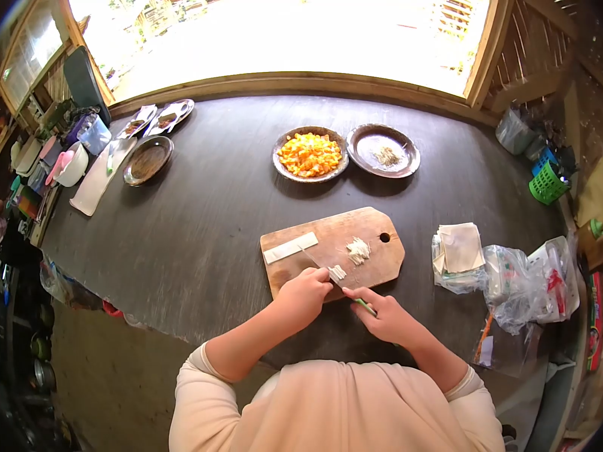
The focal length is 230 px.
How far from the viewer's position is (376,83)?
0.64m

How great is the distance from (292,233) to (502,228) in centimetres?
54.6

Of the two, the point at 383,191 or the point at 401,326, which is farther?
the point at 383,191

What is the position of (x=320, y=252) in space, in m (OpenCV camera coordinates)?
(0.036, 0.051, 0.437)

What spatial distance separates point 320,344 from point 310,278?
5.56 inches

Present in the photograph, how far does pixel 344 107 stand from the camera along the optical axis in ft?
2.14

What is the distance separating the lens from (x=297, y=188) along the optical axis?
20.73 inches

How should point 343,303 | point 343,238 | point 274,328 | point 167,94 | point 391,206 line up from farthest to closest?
point 167,94, point 391,206, point 343,238, point 343,303, point 274,328

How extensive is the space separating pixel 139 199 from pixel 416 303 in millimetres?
764

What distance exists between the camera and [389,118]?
0.63m

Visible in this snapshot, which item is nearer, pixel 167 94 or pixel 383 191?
pixel 383 191

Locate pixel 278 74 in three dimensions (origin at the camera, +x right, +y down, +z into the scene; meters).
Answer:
(-0.083, -0.523, 0.682)

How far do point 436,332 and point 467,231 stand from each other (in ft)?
0.74

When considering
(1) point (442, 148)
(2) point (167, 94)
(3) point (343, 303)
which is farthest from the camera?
(2) point (167, 94)

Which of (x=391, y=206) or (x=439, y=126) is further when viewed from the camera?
(x=439, y=126)

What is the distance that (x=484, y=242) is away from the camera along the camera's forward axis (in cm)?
42.5

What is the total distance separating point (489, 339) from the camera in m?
0.33

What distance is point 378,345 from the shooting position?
367 mm

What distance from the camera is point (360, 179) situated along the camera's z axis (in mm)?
522

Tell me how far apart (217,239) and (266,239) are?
0.12 m

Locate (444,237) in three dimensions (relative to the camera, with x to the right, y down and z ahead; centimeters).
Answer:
(30.1, 2.6, 42.5)

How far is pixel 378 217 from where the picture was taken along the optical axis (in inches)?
18.22

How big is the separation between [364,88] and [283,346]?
76.2 cm
